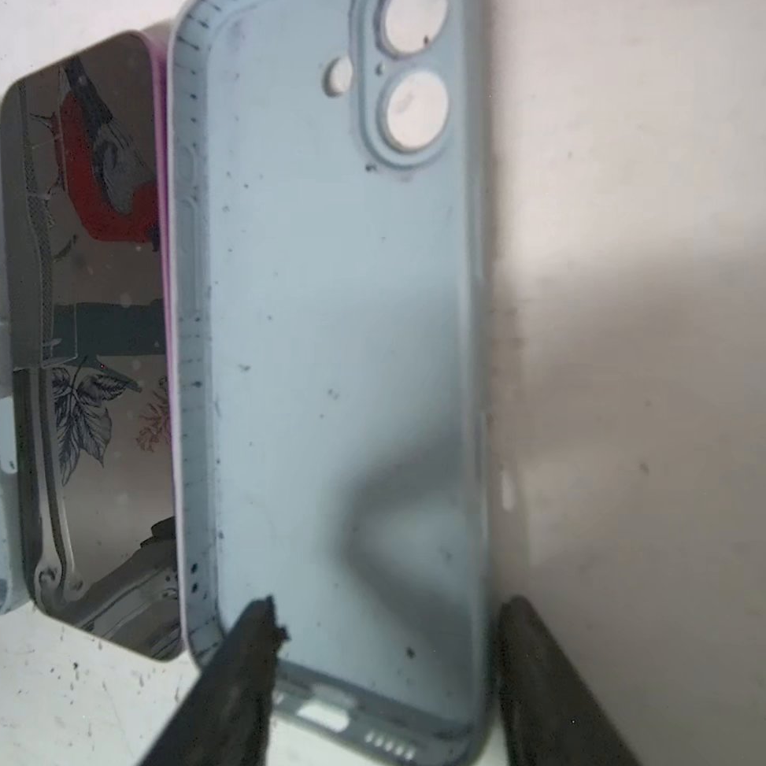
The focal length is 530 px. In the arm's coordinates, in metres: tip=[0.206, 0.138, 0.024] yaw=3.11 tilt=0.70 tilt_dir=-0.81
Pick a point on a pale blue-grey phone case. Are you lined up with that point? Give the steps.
Pale blue-grey phone case: pixel (325, 224)
Spot straight below the gripper: (415, 595)
Offset right in the image ≈ -0.021 m
Offset up in the image ≈ 0.069 m
Image right, in the arm's axes = (cos(yaw), sin(yaw)) = (cos(3.11), sin(3.11)) = (-1.000, 0.032)
Image up, in the arm's axes = (-sin(yaw), cos(yaw)) = (-0.032, -1.000)
Move = offset right · image right + offset up · image up = -0.021 · (-1.000, 0.032) + 0.069 · (-0.032, -1.000) = (0.019, -0.070) m
Goal = tip + move = (0.206, 0.138) + (0.019, -0.070) = (0.225, 0.068) m
Distance to move = √(0.019² + (-0.070)²) = 0.073 m
Lined up (within 0.02 m)? 0.073 ≥ 0.02, so no
